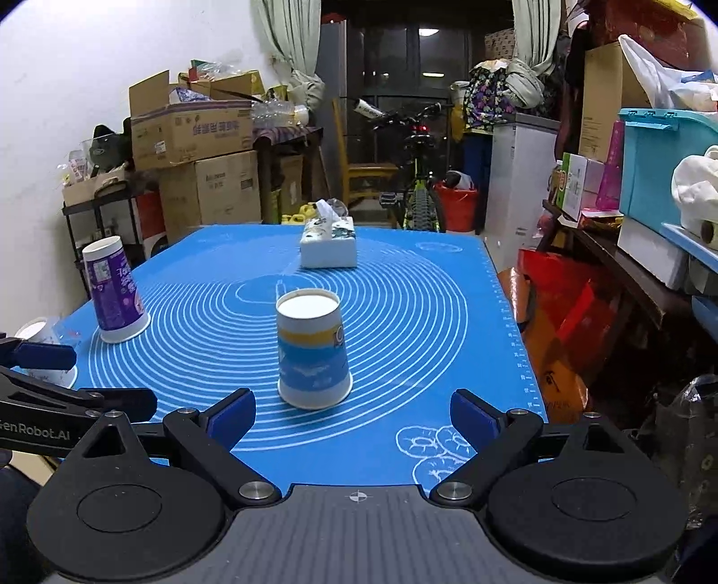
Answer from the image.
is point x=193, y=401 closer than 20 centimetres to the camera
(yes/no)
No.

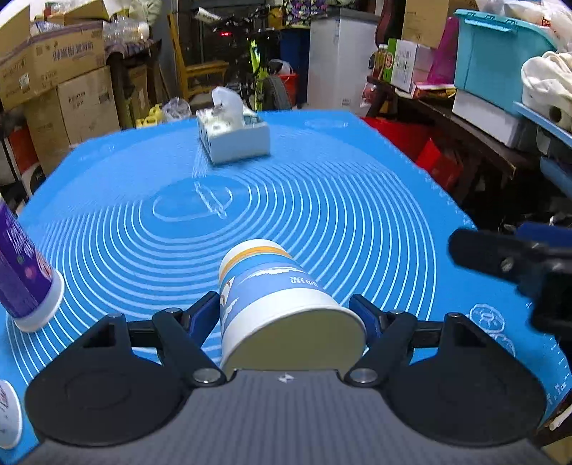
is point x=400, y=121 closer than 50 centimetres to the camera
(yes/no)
No.

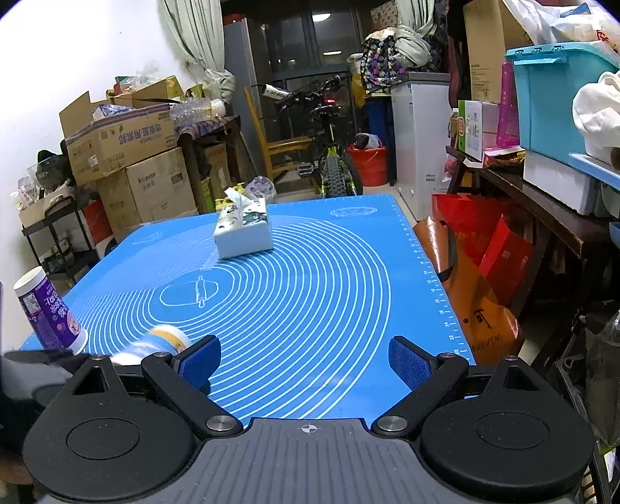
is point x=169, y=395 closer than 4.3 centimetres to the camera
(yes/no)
No.

